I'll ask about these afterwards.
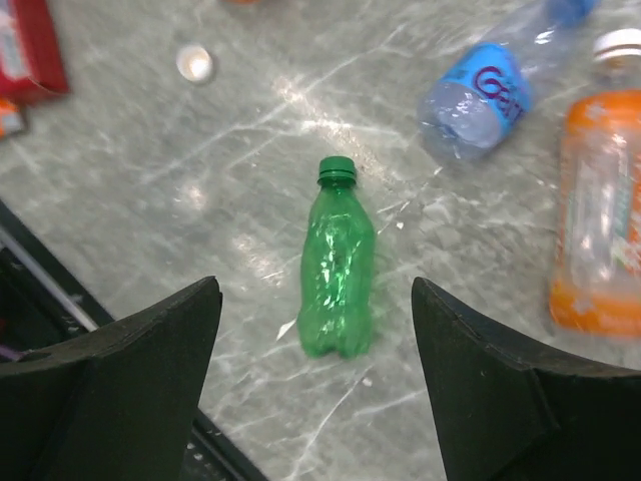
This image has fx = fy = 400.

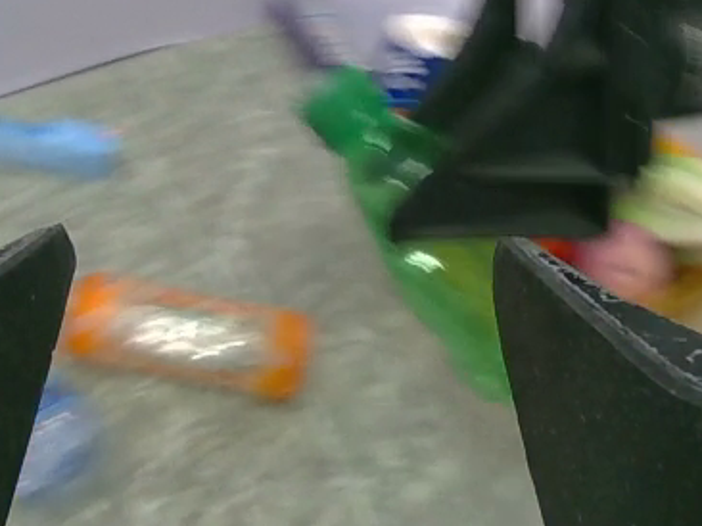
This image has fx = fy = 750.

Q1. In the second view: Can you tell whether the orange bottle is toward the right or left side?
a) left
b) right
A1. a)

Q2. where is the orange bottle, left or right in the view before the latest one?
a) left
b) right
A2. b)

